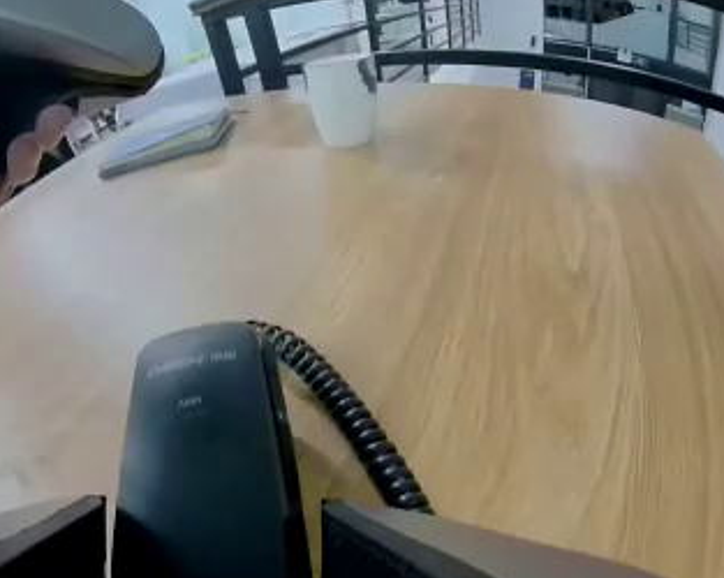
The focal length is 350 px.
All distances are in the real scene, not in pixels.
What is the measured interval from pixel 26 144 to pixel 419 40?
3.215 meters

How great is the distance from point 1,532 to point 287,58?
53.69 inches

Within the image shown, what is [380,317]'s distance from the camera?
0.200 m

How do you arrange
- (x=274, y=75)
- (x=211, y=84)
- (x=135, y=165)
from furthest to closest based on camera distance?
(x=211, y=84) > (x=274, y=75) > (x=135, y=165)

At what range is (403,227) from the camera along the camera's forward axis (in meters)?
0.266

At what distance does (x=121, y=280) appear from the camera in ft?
0.782

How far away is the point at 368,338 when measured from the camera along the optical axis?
0.620 ft

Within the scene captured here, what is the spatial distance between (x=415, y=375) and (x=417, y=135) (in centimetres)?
32.1

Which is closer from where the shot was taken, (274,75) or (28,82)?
(28,82)

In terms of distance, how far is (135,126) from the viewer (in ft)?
2.412

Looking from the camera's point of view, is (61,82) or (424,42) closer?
(61,82)

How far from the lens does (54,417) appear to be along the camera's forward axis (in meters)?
0.140

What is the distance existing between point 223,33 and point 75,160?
0.539 m

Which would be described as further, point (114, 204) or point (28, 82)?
point (114, 204)

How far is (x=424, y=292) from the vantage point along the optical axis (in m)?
0.214

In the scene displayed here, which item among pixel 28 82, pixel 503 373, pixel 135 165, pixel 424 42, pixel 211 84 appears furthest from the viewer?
pixel 424 42

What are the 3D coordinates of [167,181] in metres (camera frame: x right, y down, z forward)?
(-0.236, -0.146, 0.391)

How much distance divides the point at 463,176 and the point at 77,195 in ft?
1.746

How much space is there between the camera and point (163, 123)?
665mm

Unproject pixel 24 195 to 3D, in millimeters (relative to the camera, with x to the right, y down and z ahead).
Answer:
(-683, -232, 500)

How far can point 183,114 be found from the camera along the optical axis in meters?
0.706

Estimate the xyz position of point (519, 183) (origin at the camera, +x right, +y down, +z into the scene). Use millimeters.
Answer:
(137, -89, 312)

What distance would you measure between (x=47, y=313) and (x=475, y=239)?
0.341 metres
